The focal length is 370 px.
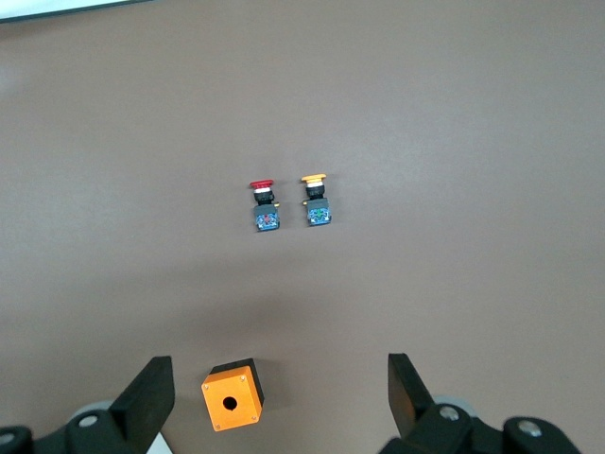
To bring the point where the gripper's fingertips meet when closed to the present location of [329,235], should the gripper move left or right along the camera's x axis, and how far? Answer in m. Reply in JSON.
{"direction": "right", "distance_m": 0.051}

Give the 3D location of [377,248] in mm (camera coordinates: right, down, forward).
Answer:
(118, 32, 591)

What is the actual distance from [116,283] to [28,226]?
177 millimetres

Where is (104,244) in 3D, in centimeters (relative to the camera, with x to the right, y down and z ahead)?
(-33.5, 2.7, 60.8)

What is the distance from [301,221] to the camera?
59.3 centimetres

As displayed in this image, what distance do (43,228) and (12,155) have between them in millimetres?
130

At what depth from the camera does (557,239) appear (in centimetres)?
57.7

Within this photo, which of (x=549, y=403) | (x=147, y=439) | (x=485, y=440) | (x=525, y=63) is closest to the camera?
(x=485, y=440)

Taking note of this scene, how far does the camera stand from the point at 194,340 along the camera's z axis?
61.3 centimetres

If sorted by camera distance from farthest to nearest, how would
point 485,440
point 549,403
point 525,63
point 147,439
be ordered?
point 549,403 > point 525,63 > point 147,439 > point 485,440

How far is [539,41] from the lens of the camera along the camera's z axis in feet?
1.823

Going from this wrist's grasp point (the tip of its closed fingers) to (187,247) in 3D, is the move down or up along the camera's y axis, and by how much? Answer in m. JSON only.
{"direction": "up", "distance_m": 0.029}

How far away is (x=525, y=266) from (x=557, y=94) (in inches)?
10.71

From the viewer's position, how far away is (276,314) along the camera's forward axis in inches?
23.82

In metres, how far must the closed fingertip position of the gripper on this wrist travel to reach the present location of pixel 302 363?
0.476

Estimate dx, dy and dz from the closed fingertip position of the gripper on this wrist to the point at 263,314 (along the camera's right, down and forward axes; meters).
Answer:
(-0.058, 0.083, 0.442)

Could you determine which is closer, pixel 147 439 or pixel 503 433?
pixel 503 433

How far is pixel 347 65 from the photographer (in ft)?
1.872

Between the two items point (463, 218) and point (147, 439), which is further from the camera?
point (463, 218)

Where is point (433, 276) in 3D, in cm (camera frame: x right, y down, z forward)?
(20.8, 7.8, 59.0)

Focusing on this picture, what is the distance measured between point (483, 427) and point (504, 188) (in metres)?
0.551

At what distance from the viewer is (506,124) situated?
0.568 metres

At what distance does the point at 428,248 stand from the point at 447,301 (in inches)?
3.64

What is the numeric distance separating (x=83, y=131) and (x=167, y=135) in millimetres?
141

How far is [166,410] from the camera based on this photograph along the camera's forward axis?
0.141m

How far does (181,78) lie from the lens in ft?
1.913
